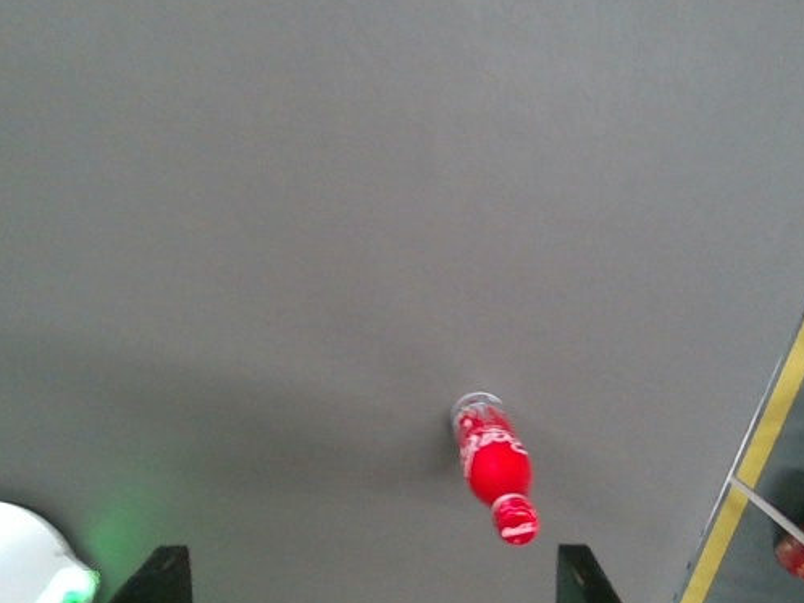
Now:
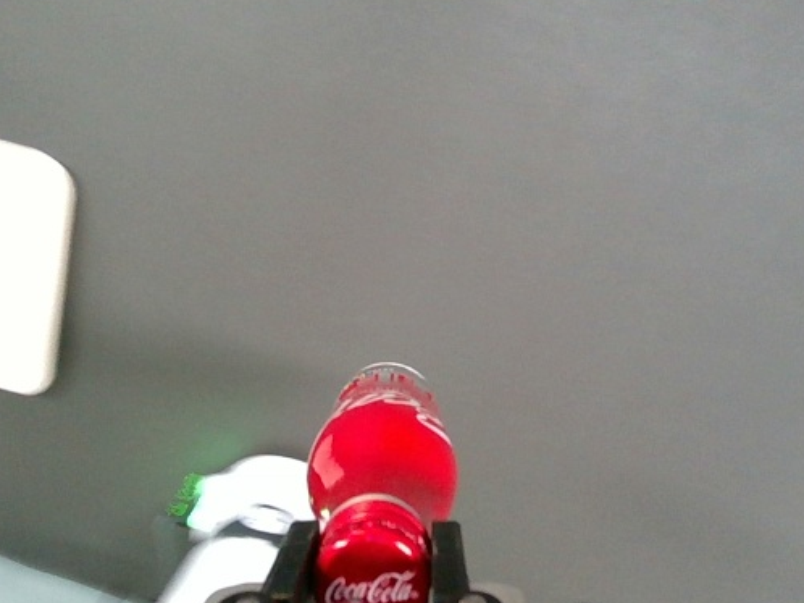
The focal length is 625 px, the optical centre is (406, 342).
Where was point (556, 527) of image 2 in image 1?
[311, 545]
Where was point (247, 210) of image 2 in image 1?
out of view
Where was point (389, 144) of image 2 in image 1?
[7, 85]
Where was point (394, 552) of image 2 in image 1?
moved
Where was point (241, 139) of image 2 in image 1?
out of view
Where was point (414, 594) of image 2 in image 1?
moved
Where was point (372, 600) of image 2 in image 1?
moved
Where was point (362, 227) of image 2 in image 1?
out of view
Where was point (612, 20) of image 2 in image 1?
out of view
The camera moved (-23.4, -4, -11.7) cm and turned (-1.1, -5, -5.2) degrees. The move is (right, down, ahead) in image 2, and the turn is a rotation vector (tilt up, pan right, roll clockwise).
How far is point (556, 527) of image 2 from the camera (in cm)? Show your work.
In image 1: (311, 545)
Lens distortion: small
Without the rotation = (311, 545) rotated by (1.1, 5, 5.2) degrees = (349, 523)
Disparity in x = 349 - 556 = -207 px
Pixels from centre = 349 - 406 = -57 px
Depth = (focal length * move right - pixels from centre * move ahead) / disparity = (625 * (-23.4) - (-57) * (-11.7)) / (-207) = (-14625 - 666.9) / (-207) = -15291.9 / (-207) = 73.9 cm
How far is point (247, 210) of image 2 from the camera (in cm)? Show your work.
In image 1: out of view, so can't triangulate
Depth by eye ~ 64.7 cm
